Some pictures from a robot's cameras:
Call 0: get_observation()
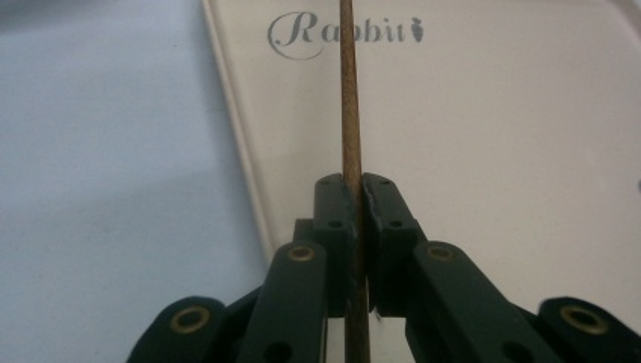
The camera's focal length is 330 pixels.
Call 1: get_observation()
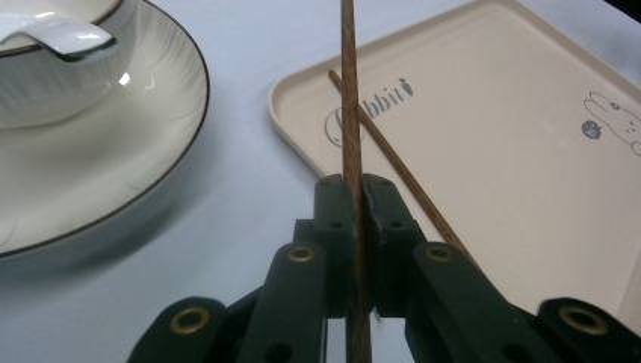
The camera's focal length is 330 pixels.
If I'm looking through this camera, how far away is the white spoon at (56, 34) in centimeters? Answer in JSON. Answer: {"answer_cm": 10.4}
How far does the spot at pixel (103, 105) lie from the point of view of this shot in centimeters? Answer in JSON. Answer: {"answer_cm": 18.5}
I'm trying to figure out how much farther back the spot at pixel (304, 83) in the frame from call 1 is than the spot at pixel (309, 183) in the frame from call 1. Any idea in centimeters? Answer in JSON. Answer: {"answer_cm": 3.8}
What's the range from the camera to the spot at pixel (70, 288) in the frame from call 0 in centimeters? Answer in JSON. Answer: {"answer_cm": 10.4}
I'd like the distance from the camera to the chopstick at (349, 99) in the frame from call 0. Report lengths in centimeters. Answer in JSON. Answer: {"answer_cm": 12.5}
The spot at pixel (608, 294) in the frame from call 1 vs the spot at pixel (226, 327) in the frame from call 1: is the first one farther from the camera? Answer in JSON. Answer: {"answer": true}
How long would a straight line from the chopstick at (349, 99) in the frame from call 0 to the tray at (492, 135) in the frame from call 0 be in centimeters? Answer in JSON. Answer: {"answer_cm": 10.9}
